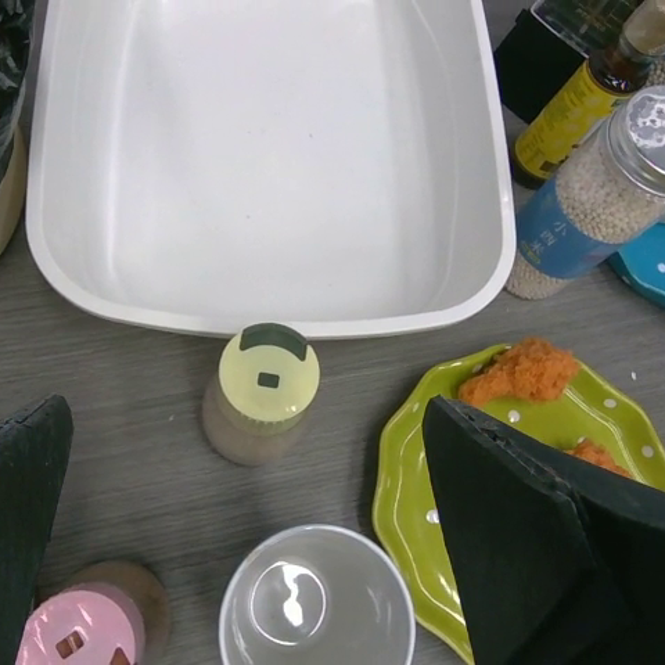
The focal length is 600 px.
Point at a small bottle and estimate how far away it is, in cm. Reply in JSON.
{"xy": [607, 79], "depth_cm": 35.4}
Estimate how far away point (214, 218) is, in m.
0.413
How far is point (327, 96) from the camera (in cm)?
45.6
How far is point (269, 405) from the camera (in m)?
0.269
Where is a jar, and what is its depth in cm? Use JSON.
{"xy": [653, 155], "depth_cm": 28.3}
